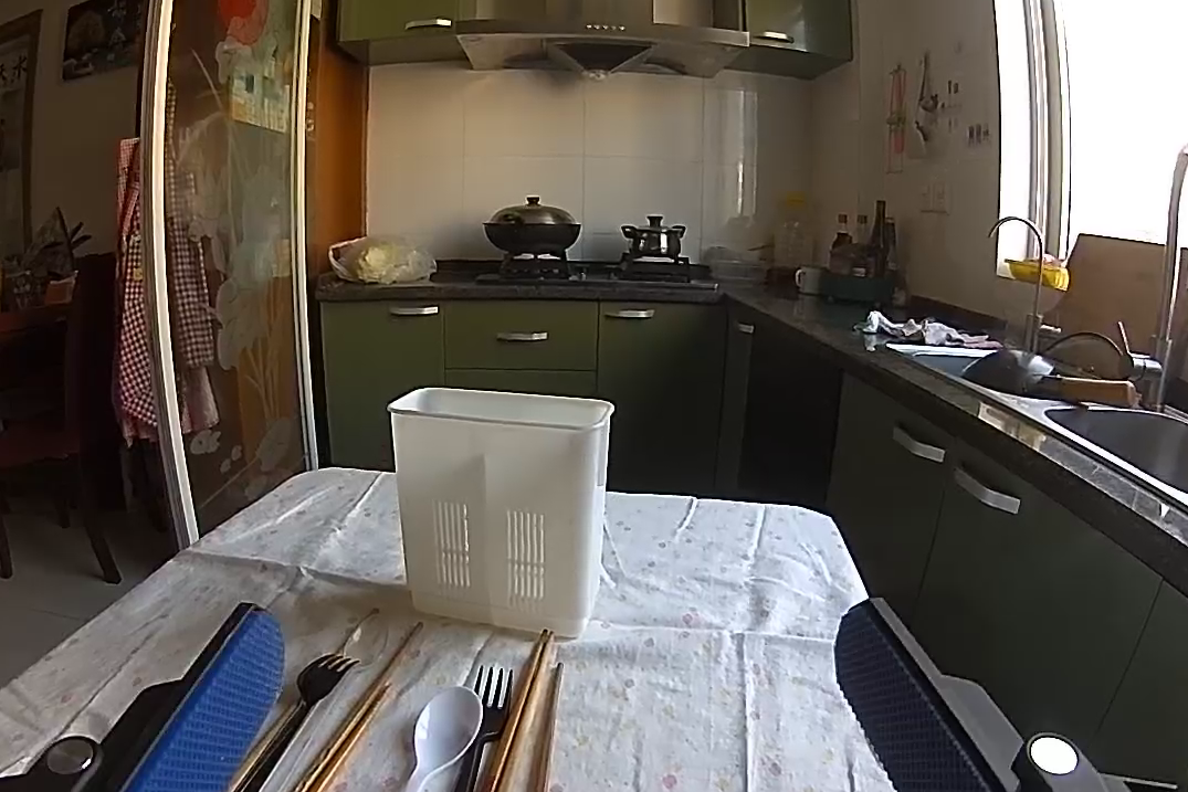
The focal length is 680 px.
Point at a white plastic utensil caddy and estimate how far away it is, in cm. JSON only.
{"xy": [498, 476], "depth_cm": 43.1}
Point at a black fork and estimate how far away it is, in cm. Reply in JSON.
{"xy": [492, 686], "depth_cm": 40.1}
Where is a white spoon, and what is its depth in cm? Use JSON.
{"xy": [449, 720], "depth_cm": 36.6}
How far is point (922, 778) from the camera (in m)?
0.073
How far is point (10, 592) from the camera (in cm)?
157.7
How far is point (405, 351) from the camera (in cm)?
206.4
